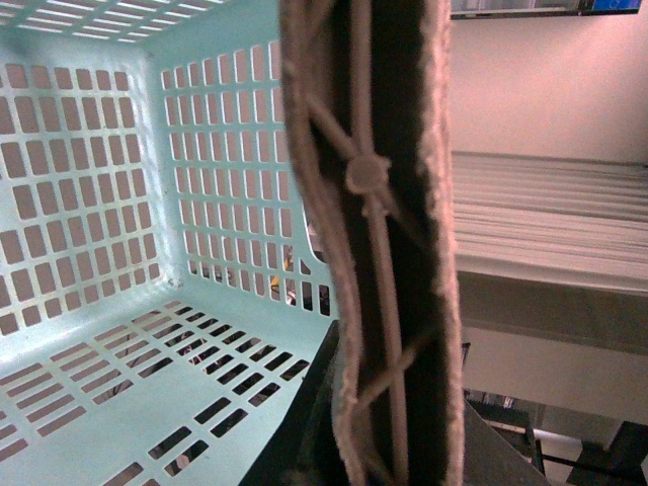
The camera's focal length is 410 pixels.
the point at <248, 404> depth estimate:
24.5 cm
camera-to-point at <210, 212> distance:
32.7 cm
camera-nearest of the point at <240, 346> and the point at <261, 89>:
the point at <261, 89>
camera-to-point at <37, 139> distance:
26.1 cm
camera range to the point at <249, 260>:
31.2 cm
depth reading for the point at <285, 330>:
30.4 cm
